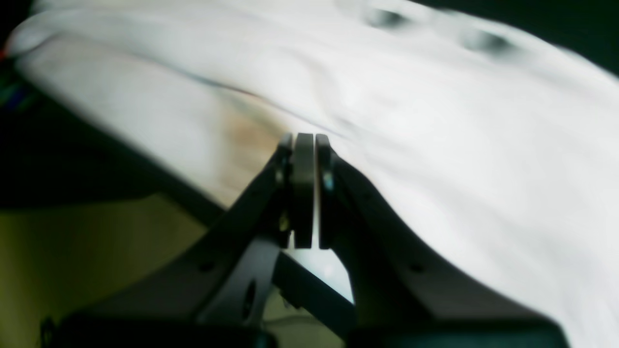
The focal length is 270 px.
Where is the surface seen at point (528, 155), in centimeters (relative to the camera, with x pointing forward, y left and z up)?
(17.6, -14.6, 1.3)

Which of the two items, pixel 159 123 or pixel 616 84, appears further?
pixel 159 123

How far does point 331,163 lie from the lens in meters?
0.10

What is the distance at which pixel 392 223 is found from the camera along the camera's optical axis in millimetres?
72

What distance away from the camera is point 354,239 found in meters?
0.08

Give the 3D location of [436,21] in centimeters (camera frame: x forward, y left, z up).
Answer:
(19.0, -9.1, 11.0)

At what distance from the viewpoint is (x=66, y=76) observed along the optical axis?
32.5 cm

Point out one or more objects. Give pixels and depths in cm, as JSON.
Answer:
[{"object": "T-shirt", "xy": [434, 145], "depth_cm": 19.3}]

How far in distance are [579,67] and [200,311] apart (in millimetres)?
243

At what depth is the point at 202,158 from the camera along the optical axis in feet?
0.87

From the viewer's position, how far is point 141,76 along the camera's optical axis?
0.28 metres

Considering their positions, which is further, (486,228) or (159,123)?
(159,123)

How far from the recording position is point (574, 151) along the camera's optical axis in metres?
0.17

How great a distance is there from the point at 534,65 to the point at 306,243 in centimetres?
19.4

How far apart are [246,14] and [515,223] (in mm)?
270

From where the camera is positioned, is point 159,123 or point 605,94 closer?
point 605,94

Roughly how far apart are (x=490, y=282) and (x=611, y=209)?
85mm

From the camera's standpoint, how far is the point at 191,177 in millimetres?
270
